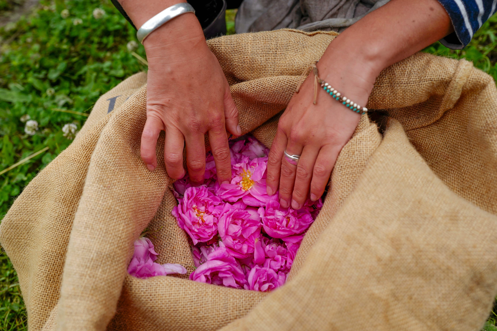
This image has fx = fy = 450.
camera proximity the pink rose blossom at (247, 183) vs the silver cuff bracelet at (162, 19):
The silver cuff bracelet
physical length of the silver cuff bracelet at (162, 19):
5.5cm
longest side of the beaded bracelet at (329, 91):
6.7cm
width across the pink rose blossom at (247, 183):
5.3cm
